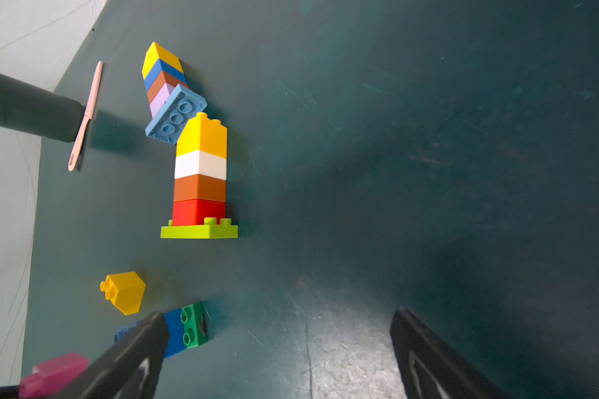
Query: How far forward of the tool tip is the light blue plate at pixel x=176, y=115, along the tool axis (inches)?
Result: 7.6
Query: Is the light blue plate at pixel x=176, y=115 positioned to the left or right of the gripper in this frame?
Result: left
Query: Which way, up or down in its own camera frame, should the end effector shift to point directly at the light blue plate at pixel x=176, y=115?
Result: up
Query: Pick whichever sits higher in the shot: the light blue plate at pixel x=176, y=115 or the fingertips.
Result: the light blue plate at pixel x=176, y=115
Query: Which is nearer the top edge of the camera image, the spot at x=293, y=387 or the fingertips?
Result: the fingertips
